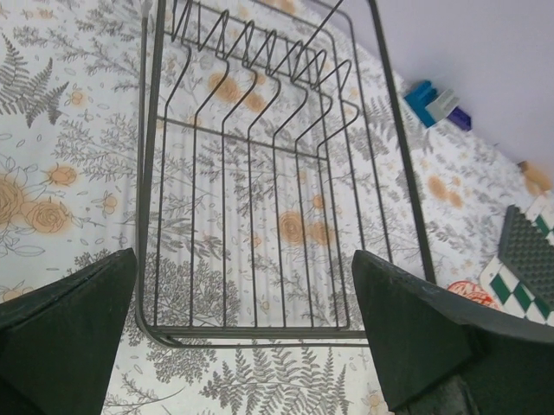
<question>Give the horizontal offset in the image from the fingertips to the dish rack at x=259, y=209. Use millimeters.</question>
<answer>I'd say 15 mm to the right.</answer>
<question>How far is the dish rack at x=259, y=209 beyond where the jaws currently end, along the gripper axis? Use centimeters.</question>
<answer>That'd be 17.7 cm.</answer>
